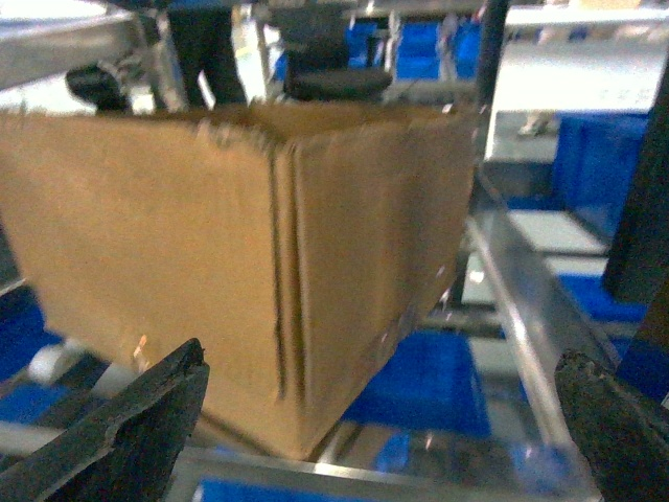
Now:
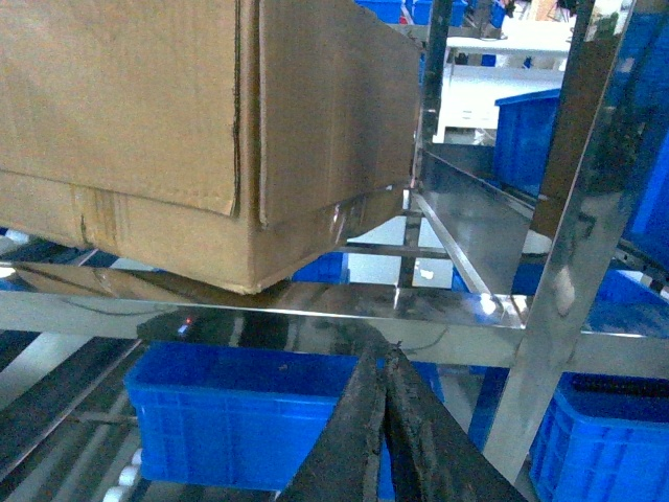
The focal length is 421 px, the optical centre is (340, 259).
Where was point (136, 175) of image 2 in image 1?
hidden
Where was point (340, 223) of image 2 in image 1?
[388, 341]
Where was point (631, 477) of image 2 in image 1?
out of view
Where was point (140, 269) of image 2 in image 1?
hidden
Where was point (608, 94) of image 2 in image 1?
out of view
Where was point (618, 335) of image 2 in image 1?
out of view
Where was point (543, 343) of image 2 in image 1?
out of view
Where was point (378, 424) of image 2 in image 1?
on the gripper
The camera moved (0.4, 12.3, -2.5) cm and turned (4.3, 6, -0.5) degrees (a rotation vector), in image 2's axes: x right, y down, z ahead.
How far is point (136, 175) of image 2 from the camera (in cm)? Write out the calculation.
Match in image 1: hidden, so can't triangulate
Depth by eye ≈ 27.6 cm
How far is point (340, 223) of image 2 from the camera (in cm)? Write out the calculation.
Match in image 1: (388, 341)
Lens distortion: small
Corrected for the turn = (388, 341) rotated by (-4.3, -6, 0.5) degrees = (343, 374)
Shift in y = 374 - 223 = 151 px
Pixels from centre = 374 - 259 = 115 px
Depth = (focal length × move down - pixels from centre × move ahead) / shift = (421 × 12.3 - 115 × (-2.5)) / 151 = (5178.3 - (-287.5)) / 151 = 5465.8 / 151 = 36.2 cm
